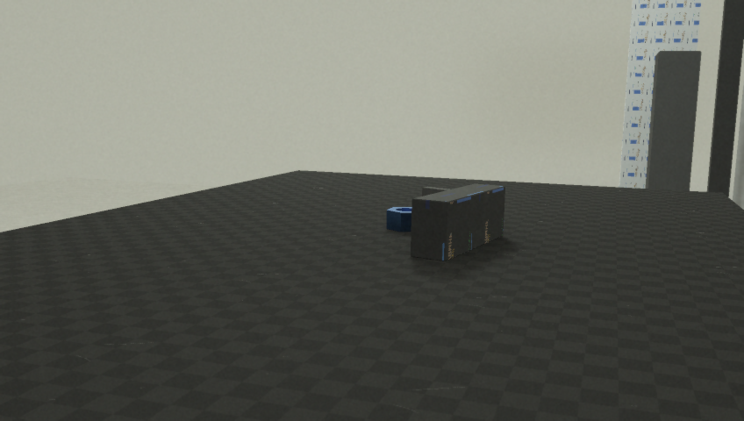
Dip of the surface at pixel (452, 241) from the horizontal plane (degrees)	90
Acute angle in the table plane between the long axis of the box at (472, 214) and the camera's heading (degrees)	30
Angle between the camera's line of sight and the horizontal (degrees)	9
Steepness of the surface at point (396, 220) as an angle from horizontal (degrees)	90
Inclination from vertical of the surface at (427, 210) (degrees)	0
